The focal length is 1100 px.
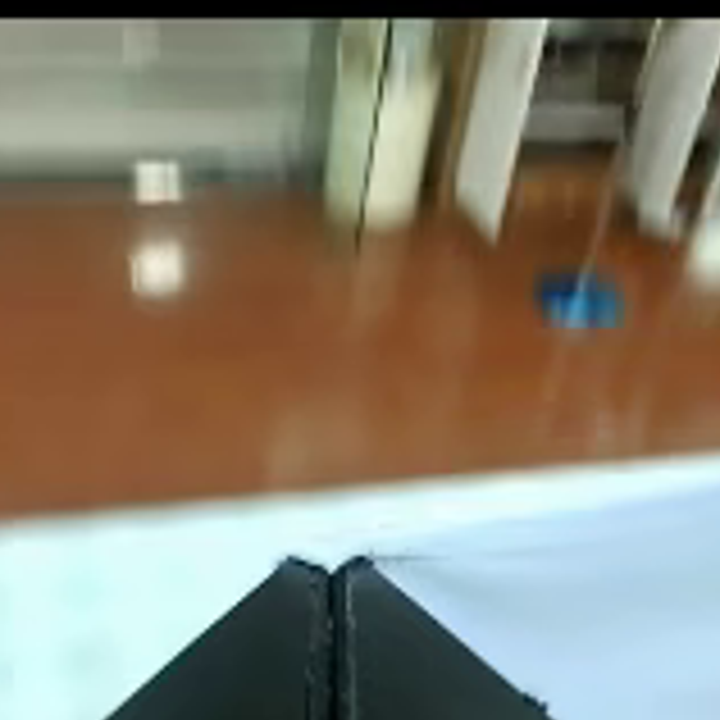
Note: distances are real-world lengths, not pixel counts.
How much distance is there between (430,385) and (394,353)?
63 mm

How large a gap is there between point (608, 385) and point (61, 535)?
617 millimetres

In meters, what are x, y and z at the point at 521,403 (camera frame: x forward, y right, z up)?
(1.159, 0.171, -0.046)

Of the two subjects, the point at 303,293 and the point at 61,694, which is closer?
the point at 61,694

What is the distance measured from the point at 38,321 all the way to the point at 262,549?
1.295 ft

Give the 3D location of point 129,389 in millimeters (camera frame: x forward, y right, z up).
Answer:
(1082, -228, -29)

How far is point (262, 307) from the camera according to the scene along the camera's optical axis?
1.239 metres

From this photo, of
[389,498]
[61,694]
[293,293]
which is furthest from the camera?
[293,293]

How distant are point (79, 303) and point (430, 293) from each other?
40.7cm

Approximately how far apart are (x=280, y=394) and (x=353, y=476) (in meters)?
0.135

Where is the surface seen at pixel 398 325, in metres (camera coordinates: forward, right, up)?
(1.246, 0.044, 0.039)

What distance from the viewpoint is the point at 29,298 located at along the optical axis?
118.8 centimetres

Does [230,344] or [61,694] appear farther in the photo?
[230,344]

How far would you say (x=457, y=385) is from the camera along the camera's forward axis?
1.171 meters

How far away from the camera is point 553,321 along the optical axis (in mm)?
1304

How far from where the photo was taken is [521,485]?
3.450 feet

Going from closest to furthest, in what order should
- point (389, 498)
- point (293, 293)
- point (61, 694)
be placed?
point (61, 694)
point (389, 498)
point (293, 293)

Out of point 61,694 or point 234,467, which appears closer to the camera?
point 61,694

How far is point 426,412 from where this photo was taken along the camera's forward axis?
112.3 cm

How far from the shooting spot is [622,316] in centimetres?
133.3

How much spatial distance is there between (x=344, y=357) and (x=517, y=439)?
0.682 feet

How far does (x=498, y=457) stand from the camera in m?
1.080

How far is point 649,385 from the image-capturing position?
4.013 feet
